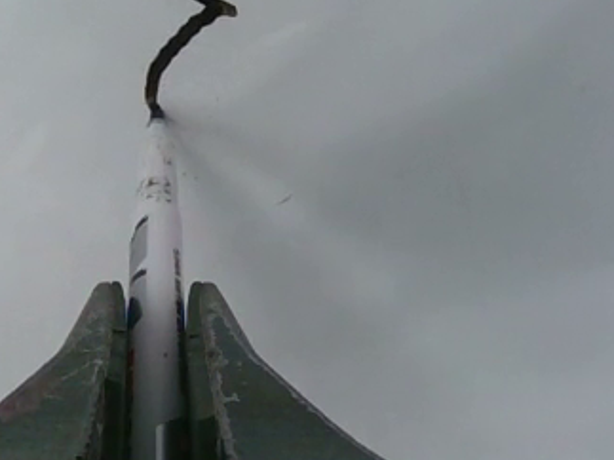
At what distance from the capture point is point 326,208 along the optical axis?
0.620 feet

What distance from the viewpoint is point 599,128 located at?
6.17 inches

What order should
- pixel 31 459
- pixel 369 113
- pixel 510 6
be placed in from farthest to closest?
pixel 369 113, pixel 510 6, pixel 31 459

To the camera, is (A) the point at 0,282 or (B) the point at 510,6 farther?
(A) the point at 0,282

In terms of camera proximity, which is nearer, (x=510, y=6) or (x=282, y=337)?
(x=510, y=6)

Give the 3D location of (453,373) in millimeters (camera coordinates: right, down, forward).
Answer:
(35, 35, 214)

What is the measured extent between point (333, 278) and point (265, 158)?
37 mm

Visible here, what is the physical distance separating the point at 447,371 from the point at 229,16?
10.6 cm

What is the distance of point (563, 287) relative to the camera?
18.5 cm

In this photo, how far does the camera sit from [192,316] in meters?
0.118

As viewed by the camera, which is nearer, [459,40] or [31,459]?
[31,459]

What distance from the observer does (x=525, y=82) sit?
0.155m

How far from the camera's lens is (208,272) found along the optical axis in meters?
0.215

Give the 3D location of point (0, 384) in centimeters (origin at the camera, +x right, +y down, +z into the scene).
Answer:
(-11.2, 5.7, 29.0)

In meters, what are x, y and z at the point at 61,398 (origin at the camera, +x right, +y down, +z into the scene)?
(-0.026, 0.018, 0.087)

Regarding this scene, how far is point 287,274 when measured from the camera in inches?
8.17

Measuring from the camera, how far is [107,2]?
0.168m

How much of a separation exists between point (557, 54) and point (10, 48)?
0.118 metres

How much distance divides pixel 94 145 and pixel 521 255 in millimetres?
101

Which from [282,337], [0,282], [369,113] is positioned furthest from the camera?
[0,282]

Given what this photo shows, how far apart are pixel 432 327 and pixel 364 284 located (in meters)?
0.020

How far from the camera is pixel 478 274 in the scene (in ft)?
0.621

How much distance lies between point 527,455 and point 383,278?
0.219ft
